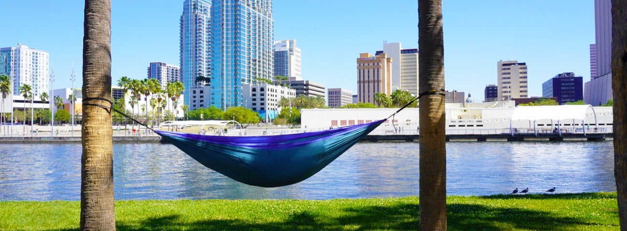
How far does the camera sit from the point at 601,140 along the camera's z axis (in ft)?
148

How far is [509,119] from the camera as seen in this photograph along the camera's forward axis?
60536 mm

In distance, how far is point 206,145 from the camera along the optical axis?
15.7 ft

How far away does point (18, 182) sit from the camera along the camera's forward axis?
61.5ft

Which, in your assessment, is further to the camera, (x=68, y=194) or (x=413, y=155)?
(x=413, y=155)

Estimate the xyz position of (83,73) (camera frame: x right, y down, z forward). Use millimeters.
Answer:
(-1861, -343, 3884)

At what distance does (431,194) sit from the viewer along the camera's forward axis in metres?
4.22

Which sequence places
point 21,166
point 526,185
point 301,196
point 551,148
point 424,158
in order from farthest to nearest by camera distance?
point 551,148, point 21,166, point 526,185, point 301,196, point 424,158

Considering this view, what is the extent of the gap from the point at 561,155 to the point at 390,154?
1056cm

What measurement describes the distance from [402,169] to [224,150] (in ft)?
61.0

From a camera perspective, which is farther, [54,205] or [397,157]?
[397,157]

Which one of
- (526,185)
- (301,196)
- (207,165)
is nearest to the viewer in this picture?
(207,165)

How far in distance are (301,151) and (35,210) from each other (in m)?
5.41

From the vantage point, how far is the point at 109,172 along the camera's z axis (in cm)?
386

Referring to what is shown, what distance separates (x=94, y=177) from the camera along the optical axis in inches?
149

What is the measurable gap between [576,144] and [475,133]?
562 inches

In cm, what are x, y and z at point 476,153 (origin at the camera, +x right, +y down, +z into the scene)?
(1089, 258, 3260)

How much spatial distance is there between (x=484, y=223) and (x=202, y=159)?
3.79m

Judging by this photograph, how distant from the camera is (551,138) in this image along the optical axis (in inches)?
1861

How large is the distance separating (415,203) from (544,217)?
2.06 m

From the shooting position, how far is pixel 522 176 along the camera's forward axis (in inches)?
792

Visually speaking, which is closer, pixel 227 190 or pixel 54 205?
pixel 54 205

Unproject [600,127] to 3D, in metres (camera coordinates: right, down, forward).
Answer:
(30.44, 1.26, 51.83)
